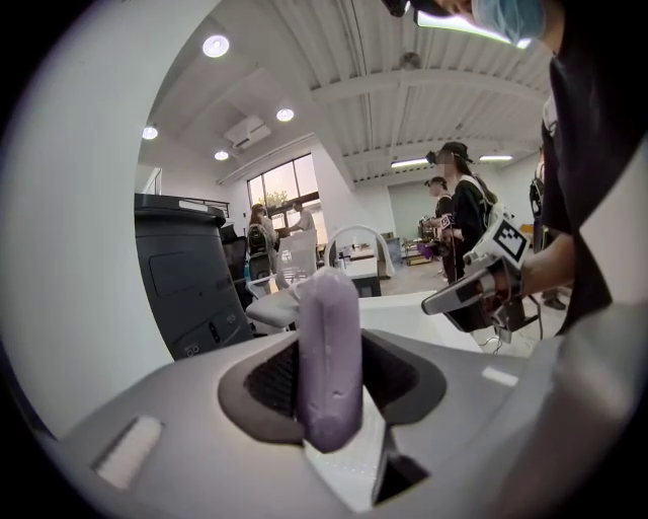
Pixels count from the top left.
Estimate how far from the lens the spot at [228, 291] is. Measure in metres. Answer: Approximately 0.607 m.
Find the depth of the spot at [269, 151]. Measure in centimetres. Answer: Approximately 444.6 cm.
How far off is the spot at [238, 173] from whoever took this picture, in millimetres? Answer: Approximately 5225 mm.
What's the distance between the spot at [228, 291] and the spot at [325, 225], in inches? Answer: Approximately 180.8 in.
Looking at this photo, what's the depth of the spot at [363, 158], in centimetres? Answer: Approximately 290.2 cm.
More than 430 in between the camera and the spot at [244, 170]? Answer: Nope.
